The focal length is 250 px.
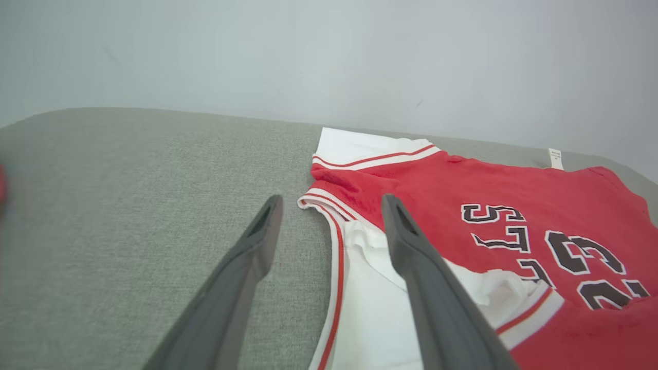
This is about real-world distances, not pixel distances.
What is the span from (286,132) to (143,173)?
0.527 ft

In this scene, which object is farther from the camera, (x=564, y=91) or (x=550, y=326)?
(x=564, y=91)

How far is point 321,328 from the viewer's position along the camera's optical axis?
143 millimetres

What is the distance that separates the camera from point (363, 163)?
0.250 m

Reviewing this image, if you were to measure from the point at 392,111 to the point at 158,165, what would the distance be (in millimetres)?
433

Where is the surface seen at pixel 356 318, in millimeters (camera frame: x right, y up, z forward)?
(17, -80, 143)

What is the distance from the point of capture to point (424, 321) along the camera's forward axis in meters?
0.064

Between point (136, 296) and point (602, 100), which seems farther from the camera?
point (602, 100)

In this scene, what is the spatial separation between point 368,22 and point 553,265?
42.2 centimetres

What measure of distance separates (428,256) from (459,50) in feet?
1.704

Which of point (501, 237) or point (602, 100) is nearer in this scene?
point (501, 237)

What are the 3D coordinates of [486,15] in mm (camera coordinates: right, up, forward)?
(284, 289, 431)

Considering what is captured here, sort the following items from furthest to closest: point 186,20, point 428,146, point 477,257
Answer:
point 186,20 > point 428,146 > point 477,257

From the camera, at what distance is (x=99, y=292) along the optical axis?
139 mm

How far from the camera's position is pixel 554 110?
1.807ft

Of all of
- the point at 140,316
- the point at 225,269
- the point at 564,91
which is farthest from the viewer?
the point at 564,91

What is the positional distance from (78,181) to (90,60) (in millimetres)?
357

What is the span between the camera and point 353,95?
0.498 meters

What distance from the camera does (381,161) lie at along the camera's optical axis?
0.256 meters

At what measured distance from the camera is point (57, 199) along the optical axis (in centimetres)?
18.3

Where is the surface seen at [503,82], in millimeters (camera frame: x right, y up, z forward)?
(363, 196, 506)

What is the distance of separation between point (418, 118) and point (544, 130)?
326 millimetres

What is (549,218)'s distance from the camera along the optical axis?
0.238m
